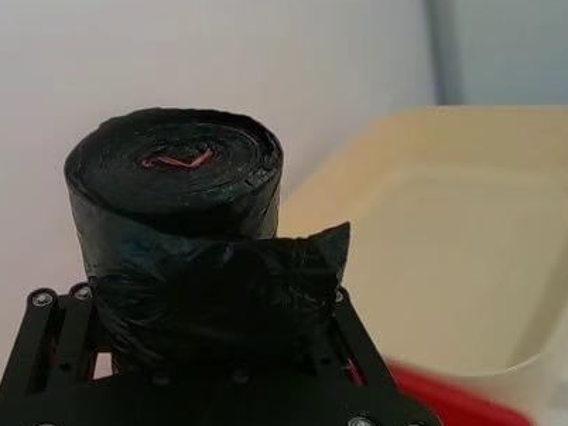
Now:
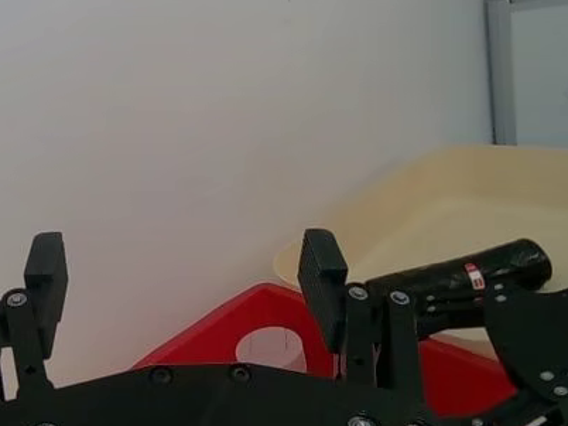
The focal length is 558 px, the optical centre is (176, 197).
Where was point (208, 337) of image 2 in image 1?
hidden
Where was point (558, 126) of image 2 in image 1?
[504, 69]
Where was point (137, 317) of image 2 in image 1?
hidden
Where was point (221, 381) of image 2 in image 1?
on the gripper
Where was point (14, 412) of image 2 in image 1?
on the gripper
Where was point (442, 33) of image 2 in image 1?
out of view
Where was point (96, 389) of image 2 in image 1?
on the gripper
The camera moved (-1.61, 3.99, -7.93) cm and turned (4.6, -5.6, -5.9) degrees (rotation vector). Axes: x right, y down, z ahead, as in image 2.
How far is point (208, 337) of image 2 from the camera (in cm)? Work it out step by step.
In image 1: hidden, so can't triangulate
Estimated depth ≈ 49.5 cm
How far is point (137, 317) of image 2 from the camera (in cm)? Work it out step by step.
In image 1: hidden, so can't triangulate
Estimated depth ≈ 52.2 cm
